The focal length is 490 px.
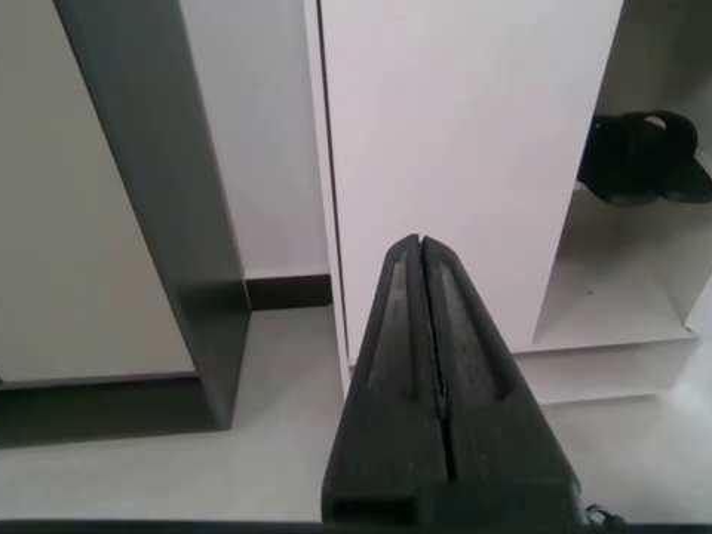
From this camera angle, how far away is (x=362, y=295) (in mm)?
482

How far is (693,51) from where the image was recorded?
0.53 m

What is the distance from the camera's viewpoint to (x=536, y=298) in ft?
1.63

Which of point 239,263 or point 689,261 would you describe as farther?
point 239,263

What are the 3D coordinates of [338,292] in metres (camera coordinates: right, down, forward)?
(-0.015, 0.025, 0.478)

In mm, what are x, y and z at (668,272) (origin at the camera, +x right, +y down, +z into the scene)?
(395, 6, 585)

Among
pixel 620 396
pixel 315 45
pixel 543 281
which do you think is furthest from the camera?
pixel 620 396

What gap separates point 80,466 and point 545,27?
2.201 ft

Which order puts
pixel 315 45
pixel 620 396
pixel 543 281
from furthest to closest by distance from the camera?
pixel 620 396 > pixel 543 281 > pixel 315 45

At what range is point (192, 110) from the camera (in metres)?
0.56

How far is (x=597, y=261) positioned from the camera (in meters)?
0.65

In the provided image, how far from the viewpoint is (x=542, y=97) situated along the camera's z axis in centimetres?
36.7

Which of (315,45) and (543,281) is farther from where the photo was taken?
(543,281)

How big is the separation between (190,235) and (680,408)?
0.65m

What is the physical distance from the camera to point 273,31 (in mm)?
553

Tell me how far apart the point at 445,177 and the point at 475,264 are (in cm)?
10.3

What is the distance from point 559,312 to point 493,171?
260 millimetres

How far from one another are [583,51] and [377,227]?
21.2cm

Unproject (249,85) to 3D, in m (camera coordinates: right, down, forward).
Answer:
(-0.125, -0.218, 0.588)

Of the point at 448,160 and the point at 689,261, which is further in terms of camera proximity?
the point at 689,261

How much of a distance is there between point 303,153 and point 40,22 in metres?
0.34

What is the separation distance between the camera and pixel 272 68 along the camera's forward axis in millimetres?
578

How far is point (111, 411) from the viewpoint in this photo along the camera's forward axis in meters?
0.62
